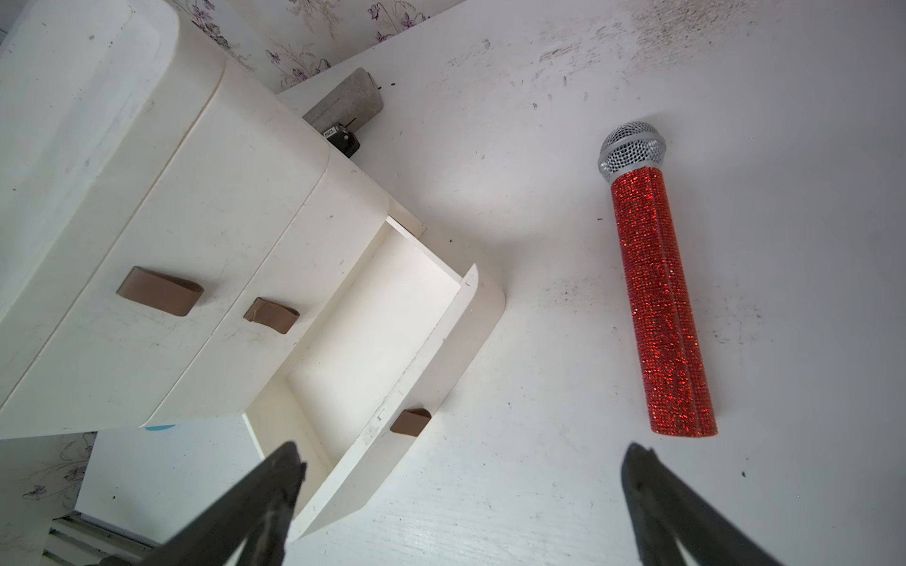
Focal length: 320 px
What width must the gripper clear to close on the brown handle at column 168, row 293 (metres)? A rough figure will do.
0.02 m

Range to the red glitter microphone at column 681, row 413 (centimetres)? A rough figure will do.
21 cm

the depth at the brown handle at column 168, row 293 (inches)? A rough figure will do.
8 in

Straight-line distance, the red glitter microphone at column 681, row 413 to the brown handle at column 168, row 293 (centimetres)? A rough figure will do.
34 cm

